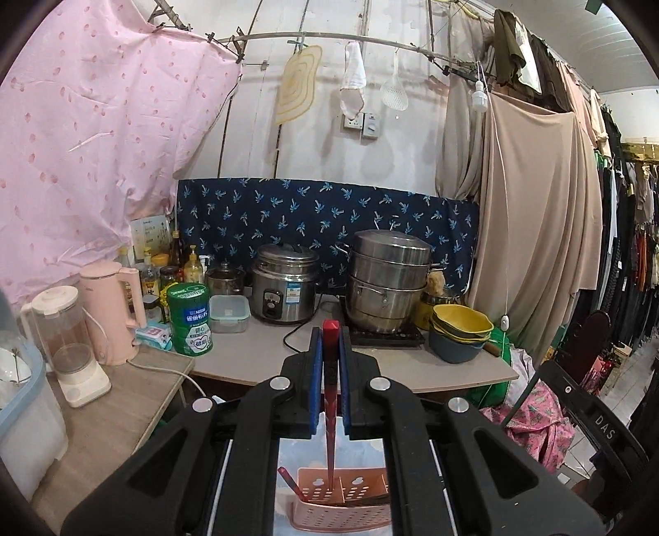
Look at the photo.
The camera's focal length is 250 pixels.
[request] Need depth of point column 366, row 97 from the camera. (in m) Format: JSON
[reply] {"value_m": 1.034}
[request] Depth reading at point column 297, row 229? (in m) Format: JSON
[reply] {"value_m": 1.073}
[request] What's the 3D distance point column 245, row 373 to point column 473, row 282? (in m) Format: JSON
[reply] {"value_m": 1.008}
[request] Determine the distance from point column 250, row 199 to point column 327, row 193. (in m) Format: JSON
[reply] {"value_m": 0.333}
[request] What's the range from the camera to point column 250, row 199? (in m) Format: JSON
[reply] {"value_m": 1.029}
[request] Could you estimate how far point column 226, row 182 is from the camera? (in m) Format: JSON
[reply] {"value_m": 1.001}
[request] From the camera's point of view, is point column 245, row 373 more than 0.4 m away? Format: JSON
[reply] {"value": true}
